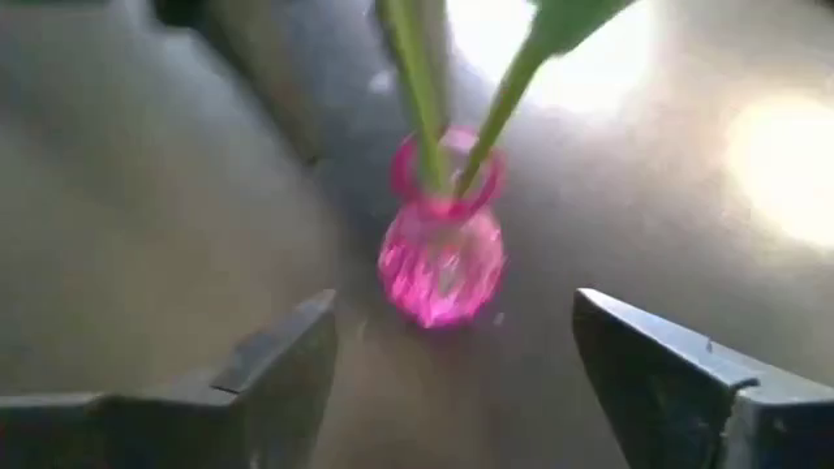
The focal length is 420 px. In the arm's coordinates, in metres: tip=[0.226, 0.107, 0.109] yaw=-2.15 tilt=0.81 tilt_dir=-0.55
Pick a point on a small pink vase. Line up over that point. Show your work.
Small pink vase: pixel (435, 280)
Spot straight below the gripper: (453, 370)
Gap right in the image ≈ -0.008 m
Gap up in the image ≈ 0.027 m
Image right, in the arm's axes = (cos(yaw), sin(yaw)) = (cos(-2.15), sin(-2.15)) = (-0.547, -0.837)
Image up, in the arm's axes = (-sin(yaw), cos(yaw)) = (0.837, -0.547)
Move = gap right × image right + gap up × image up = -0.008 × (-0.547, -0.837) + 0.027 × (0.837, -0.547) = (0.027, -0.008) m
Target = tip + move = (0.226, 0.107) + (0.027, -0.008) = (0.253, 0.099) m
Distance to move = √(0.027² + (-0.008)²) = 0.028 m
Lined up to begin with (within 0.02 m)? 0.028 ≥ 0.02, so no
